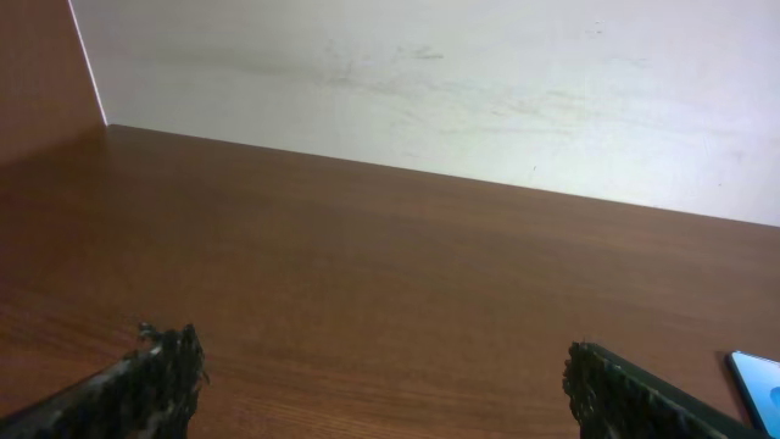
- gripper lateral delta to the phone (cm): right: 31
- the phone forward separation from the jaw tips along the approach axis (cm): 17
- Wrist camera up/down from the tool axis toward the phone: down
